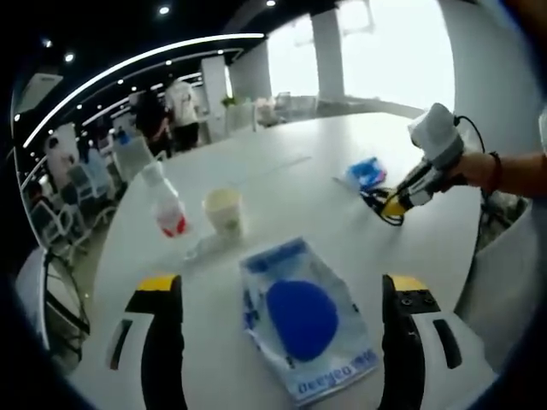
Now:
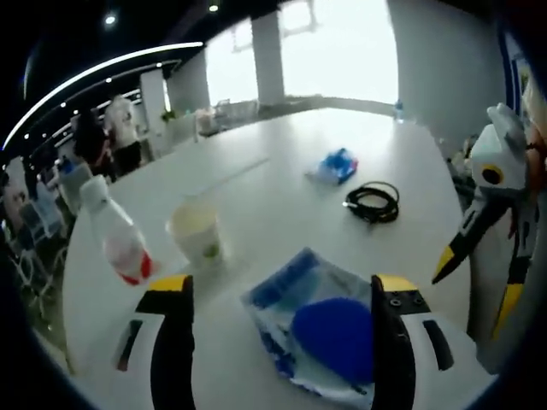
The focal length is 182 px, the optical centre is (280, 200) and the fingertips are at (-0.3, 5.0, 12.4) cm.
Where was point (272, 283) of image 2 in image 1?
[263, 257]
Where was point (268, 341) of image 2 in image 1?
[247, 297]
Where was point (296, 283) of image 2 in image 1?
[282, 261]
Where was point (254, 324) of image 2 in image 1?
[242, 282]
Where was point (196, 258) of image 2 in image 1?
[219, 228]
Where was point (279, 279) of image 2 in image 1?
[270, 256]
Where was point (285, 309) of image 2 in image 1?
[268, 279]
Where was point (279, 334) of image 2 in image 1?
[256, 295]
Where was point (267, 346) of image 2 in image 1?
[245, 301]
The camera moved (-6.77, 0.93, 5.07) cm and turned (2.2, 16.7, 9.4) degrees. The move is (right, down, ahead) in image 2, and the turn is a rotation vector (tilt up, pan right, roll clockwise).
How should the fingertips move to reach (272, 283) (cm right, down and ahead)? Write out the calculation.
Same point in image 1: (263, 257)
Lens distortion: small
Without the rotation = (263, 257) rotated by (-2.2, -16.7, -9.4) degrees = (217, 276)
Parallax in x = 217 - 272 = -55 px
Pixels from centre = 217 - 280 = -63 px
Depth = (focal length * move right - pixels from centre * move ahead) / parallax = (182 * (-6.77) - (-63) * 5.07) / (-55) = (-1232.14 - (-319.41)) / (-55) = -912.73 / (-55) = 16.6 cm
Right of the camera ≈ -0.8 cm
Down from the camera ≈ 8.3 cm
From the fingertips = (right, down, depth) - fingertips = (-0.8, 8.3, 16.6) - (-0.3, 5.0, 12.4) = (-0.5, 3.3, 4.2) cm
Is that point where the fingertips would close? no
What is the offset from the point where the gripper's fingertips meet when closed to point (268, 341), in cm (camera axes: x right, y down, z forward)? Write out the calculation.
Same point in image 1: (247, 297)
Lens distortion: large, but it has little effect on this depth
Without the rotation = (247, 297) rotated by (-2.2, -16.7, -9.4) degrees = (206, 325)
Parallax in x = 206 - 268 = -62 px
Pixels from centre = 206 - 280 = -74 px
Depth = (focal length * move right - pixels from centre * move ahead) / parallax = (182 * (-6.77) - (-74) * 5.07) / (-62) = (-1232.14 - (-375.18)) / (-62) = -856.96 / (-62) = 13.8 cm
Right of the camera ≈ -1.2 cm
Down from the camera ≈ 13.8 cm
From the fingertips = (right, down, depth) - fingertips = (-1.2, 13.8, 13.8) - (-0.3, 5.0, 12.4) = (-0.9, 8.8, 1.4) cm
Is that point where the fingertips would close? no
